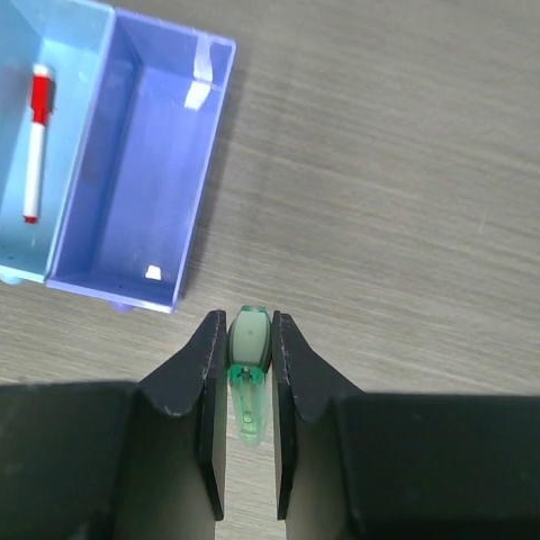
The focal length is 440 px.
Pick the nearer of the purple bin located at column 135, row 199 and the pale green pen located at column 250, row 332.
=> The pale green pen
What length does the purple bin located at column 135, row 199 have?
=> 16.7 cm
